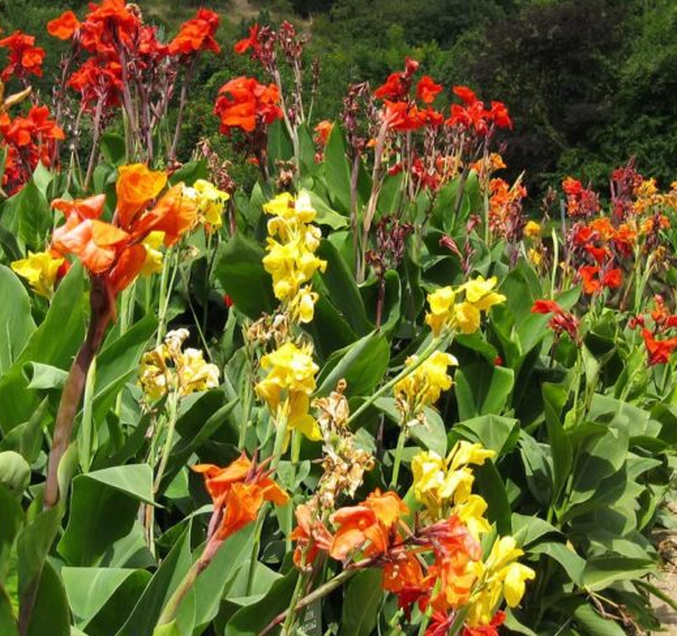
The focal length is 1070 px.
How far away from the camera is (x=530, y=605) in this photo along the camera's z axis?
2685 millimetres

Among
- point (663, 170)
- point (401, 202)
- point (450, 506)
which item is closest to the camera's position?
point (450, 506)

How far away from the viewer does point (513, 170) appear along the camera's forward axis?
65.6 feet

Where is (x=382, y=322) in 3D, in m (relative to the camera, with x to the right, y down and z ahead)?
(0.11, 0.01, 2.78)

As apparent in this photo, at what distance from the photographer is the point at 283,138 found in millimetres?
3752

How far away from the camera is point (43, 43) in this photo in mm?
28714

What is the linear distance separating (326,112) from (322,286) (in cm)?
2361

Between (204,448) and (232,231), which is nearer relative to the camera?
(204,448)

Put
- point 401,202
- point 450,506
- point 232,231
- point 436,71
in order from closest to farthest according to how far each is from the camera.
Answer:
point 450,506 < point 232,231 < point 401,202 < point 436,71

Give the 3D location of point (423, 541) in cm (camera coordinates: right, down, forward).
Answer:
(9, 23, 112)

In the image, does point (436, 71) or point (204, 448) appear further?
point (436, 71)

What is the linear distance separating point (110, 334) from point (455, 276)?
53.0 inches

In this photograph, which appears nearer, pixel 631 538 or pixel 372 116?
pixel 631 538

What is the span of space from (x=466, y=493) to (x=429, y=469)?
0.21 feet

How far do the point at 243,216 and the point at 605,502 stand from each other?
1.41 meters

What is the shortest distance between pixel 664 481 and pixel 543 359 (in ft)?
1.80

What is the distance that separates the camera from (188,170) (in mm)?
2935

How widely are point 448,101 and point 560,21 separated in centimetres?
446

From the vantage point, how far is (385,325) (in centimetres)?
267

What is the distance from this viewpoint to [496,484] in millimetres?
2339

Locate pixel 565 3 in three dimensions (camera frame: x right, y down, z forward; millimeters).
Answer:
(4421, -6137, 20746)

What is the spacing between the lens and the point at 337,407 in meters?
1.28

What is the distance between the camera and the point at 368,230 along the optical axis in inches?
113
